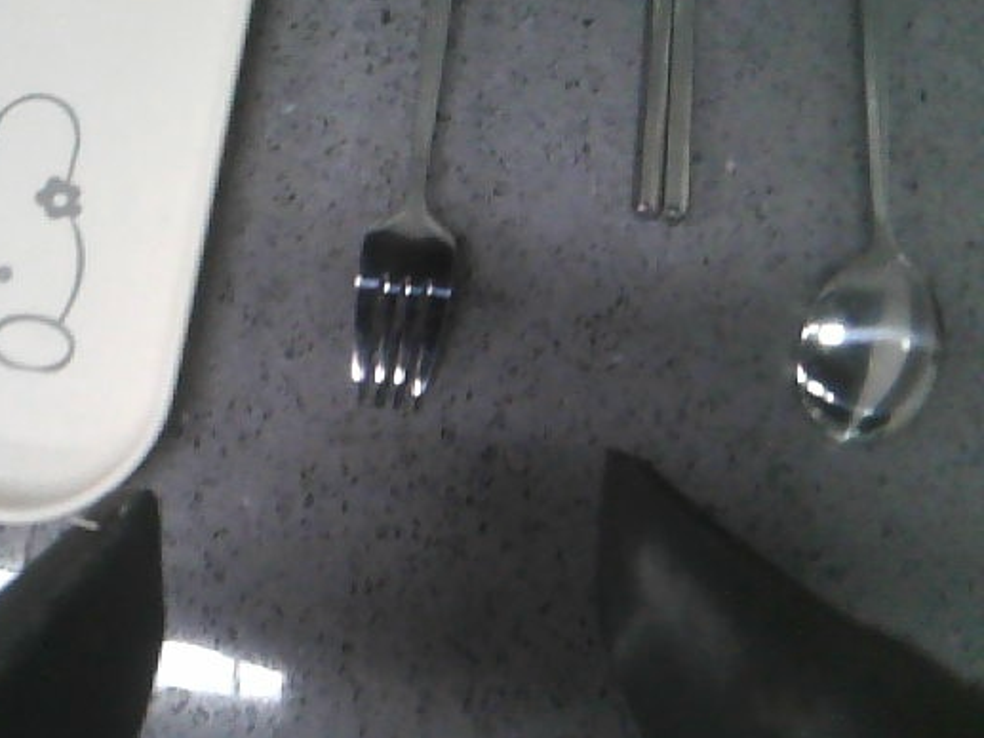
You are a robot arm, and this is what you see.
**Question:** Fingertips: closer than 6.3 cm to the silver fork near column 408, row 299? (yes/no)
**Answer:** No.

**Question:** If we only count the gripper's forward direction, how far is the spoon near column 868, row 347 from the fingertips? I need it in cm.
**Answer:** 12.7 cm.

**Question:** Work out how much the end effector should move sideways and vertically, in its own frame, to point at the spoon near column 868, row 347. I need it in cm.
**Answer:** 12.5 cm right, 2.7 cm down.

